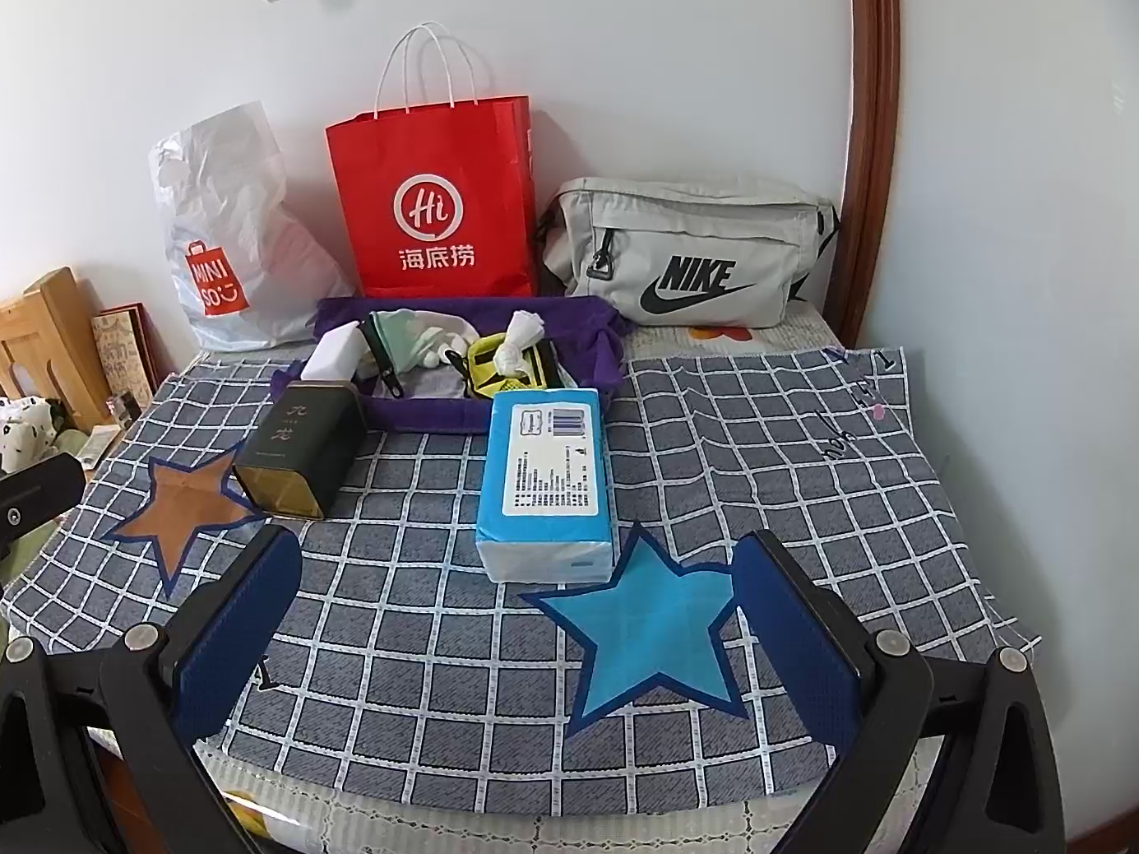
Operator: Suppose the dark green tin seen at 298,451 gets flicked horizontally so it crosses the whole picture before leaving. Does it go left or right?
Robot: right
Operator: If the robot shifts sideways to the camera's right, does it go toward or away from the dark green tin seen at 298,451?
Robot: away from
